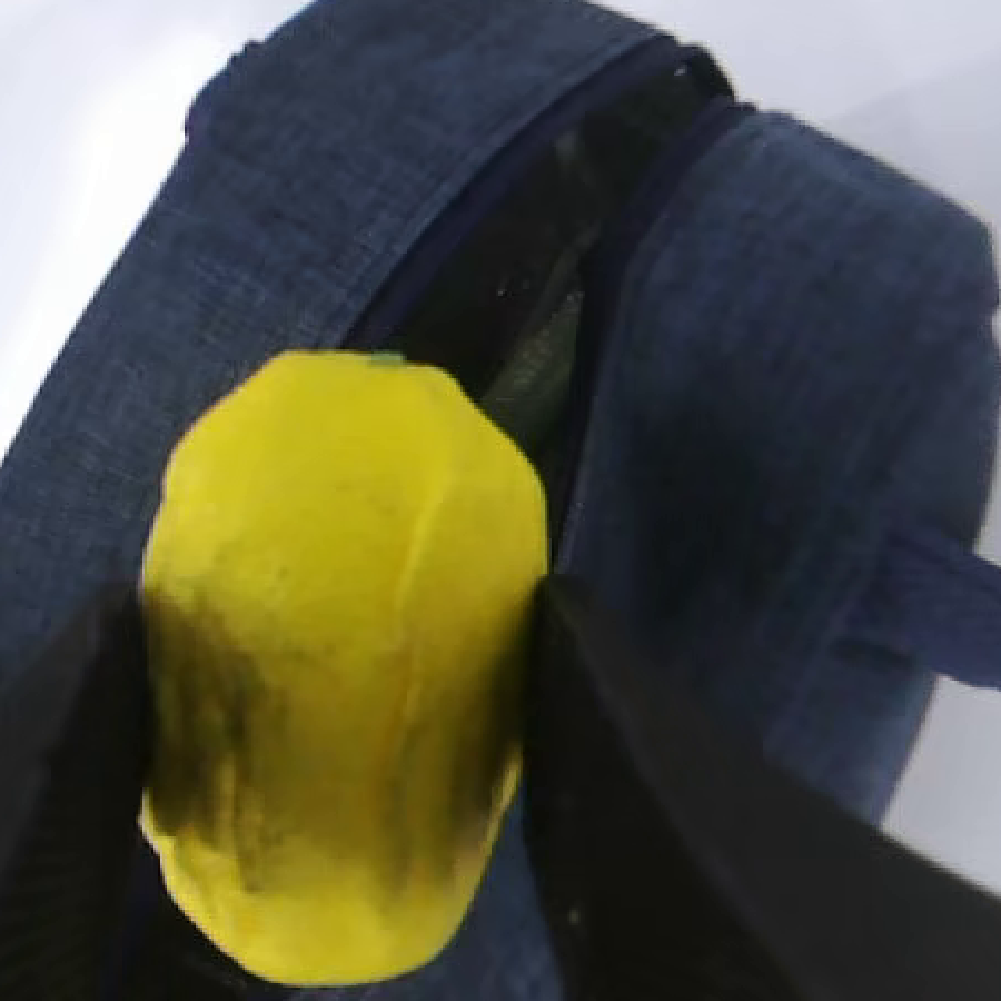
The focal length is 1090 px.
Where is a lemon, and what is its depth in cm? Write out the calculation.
Position in the image: (348, 646)
Edge pixels: (148, 643), (522, 695)
Span in pixels = √((522 − 148)² + (695 − 643)²) = 378 px
Physical span ≈ 3.8 cm
Depth = focal length × physical span ÷ span in pixels = 1090 × 3.8 ÷ 378 = 11.0 cm
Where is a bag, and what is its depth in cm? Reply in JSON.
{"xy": [826, 379], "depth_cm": 14.1}
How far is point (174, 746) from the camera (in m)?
0.111
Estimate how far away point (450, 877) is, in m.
0.110
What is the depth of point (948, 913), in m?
0.063
